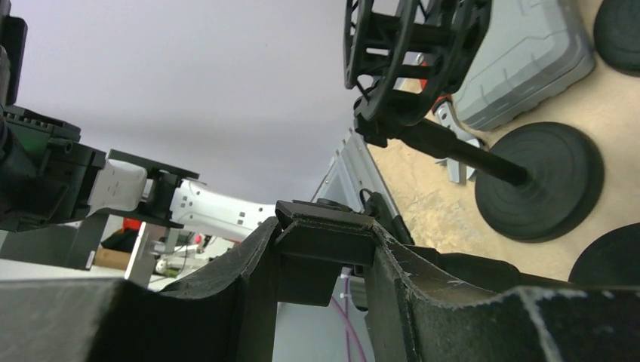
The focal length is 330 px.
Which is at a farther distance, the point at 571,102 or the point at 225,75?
the point at 225,75

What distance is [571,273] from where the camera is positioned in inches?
9.48

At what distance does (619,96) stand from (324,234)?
0.911 feet

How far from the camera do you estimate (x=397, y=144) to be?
1.698 feet

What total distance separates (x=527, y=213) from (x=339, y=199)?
15.85 inches

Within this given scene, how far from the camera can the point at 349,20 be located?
197 mm

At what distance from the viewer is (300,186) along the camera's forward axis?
75.4 cm

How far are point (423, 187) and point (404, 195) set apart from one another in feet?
0.128

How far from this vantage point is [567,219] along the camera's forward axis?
0.251m

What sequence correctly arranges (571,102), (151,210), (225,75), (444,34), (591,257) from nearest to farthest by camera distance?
(444,34) < (591,257) < (571,102) < (151,210) < (225,75)

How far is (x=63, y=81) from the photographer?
1.754ft

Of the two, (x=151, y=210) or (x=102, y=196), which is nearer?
(x=102, y=196)

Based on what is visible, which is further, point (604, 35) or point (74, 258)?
point (74, 258)

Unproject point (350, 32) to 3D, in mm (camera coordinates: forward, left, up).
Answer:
(198, -15, 93)

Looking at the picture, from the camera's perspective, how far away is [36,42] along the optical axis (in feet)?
1.620

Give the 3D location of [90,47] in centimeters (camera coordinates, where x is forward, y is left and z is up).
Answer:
(50.7, 37.0, 21.6)

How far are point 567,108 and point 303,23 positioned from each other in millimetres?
403

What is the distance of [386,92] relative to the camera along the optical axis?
0.498 ft

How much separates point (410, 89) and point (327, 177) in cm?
27.8

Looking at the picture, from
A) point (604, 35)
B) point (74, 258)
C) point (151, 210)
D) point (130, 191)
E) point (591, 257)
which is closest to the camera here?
point (591, 257)

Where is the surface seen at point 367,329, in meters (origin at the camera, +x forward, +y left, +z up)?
(0.445, -0.057, -0.196)

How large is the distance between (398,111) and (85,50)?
0.559m

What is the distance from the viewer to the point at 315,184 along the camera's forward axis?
75.6 cm
